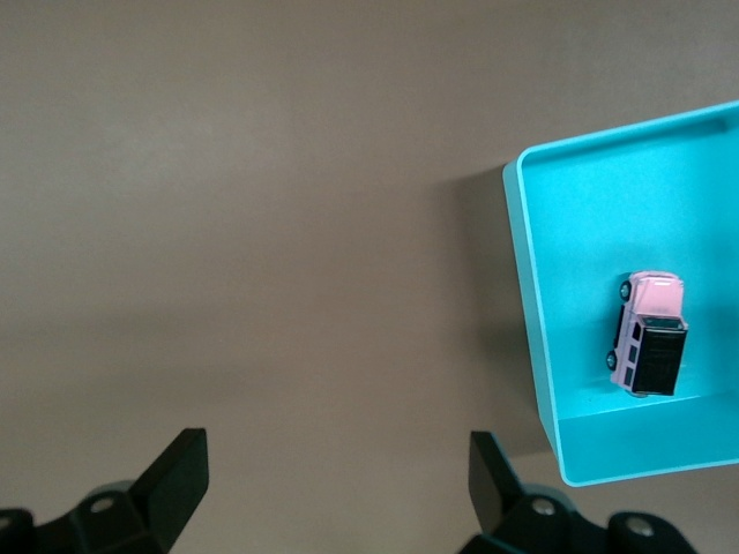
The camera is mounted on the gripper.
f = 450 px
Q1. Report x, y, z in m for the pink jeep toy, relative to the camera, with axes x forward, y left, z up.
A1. (0.437, -0.269, -0.077)

